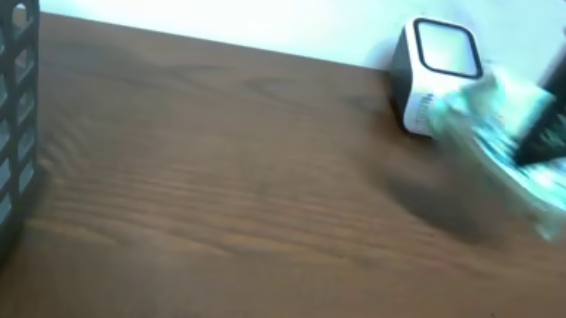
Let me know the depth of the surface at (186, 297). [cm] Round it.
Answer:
28 cm
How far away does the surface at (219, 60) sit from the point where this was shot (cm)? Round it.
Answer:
54 cm
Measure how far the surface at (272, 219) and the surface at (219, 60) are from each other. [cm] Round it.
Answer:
25 cm
